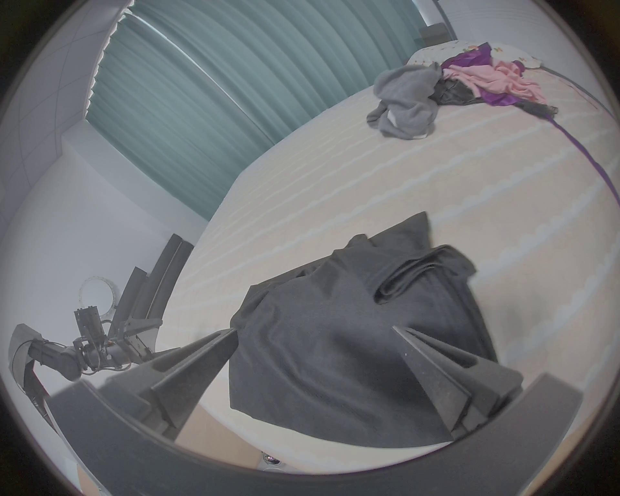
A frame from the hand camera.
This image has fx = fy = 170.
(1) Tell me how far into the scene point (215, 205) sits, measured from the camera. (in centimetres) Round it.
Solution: 212
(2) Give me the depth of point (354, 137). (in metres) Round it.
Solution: 0.40
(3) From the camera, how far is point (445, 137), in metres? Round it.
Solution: 0.21
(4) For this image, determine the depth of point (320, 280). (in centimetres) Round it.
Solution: 20
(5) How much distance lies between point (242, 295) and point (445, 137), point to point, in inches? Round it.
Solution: 19
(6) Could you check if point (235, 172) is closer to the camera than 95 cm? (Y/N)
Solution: N.
